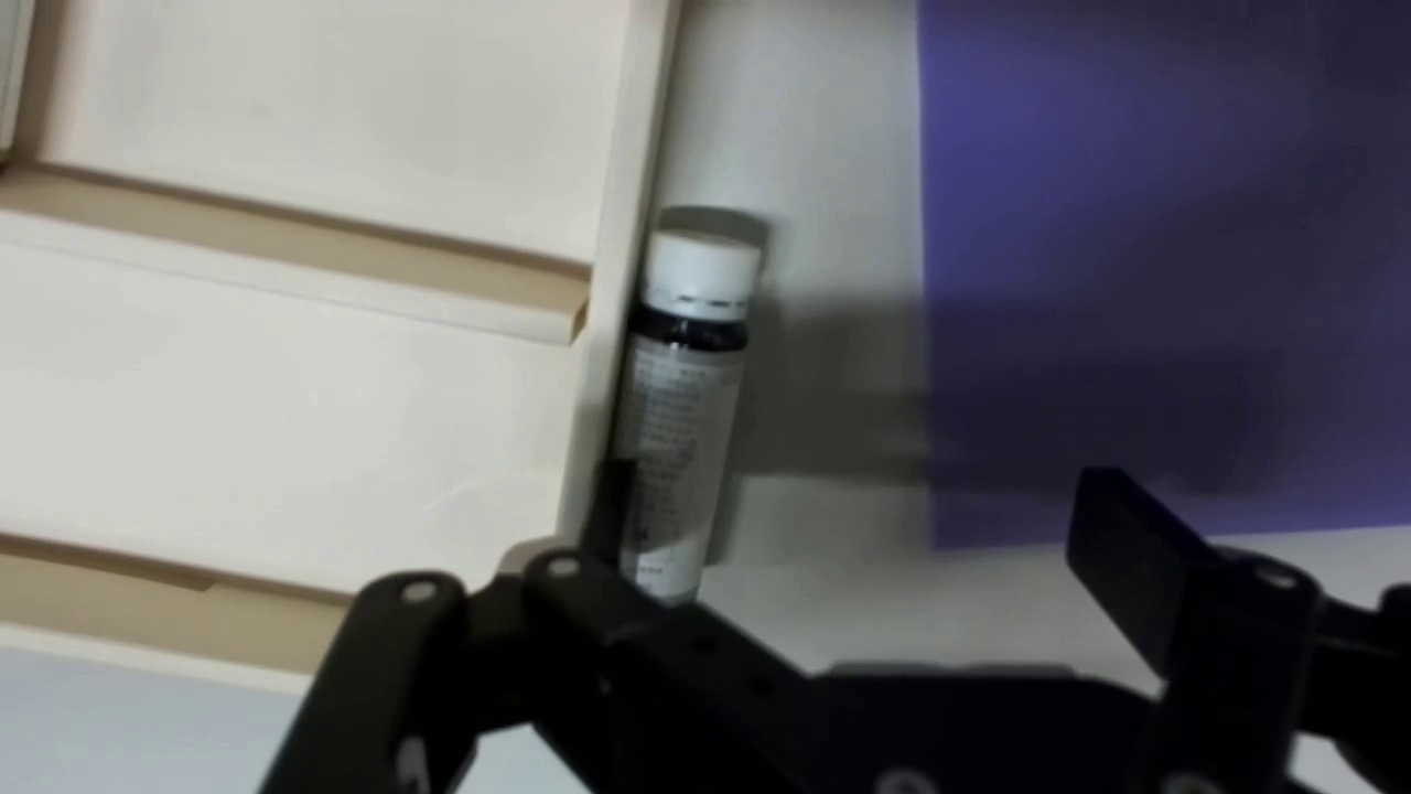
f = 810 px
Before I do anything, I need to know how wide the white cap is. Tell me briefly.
The white cap has a width of 2.1 cm.

